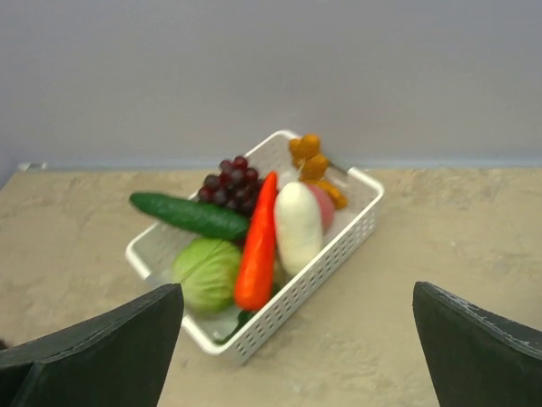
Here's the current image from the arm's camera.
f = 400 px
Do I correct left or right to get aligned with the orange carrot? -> Confirmed: left.
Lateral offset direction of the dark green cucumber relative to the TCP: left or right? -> It's left for the dark green cucumber.
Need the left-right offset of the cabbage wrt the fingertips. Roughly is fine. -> Probably 0.11 m to the left.
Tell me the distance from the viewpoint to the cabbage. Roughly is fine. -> Around 0.48 m.
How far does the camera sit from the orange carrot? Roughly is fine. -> It's roughly 0.47 m from the lens.
